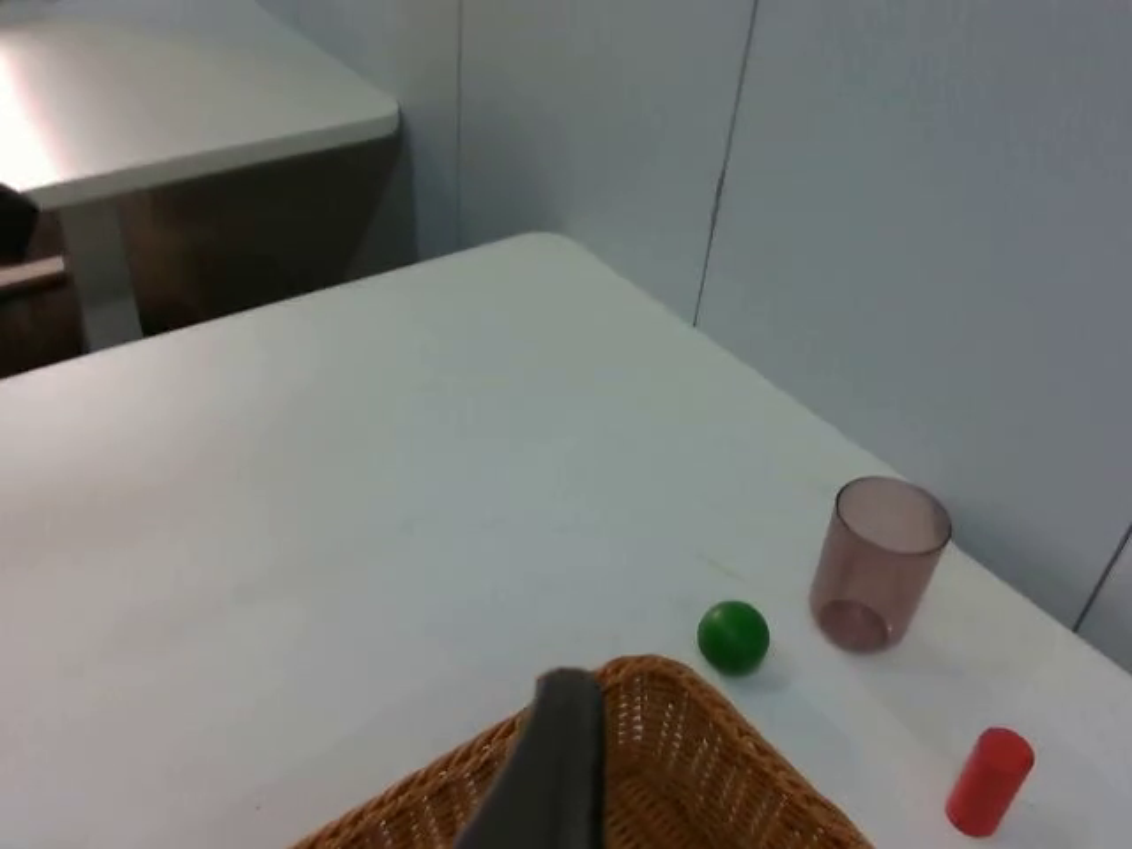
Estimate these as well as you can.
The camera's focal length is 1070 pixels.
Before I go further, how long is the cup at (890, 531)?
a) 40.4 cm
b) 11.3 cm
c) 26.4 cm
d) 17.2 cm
b)
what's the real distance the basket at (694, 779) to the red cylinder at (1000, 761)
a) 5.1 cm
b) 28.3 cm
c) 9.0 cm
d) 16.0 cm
d)
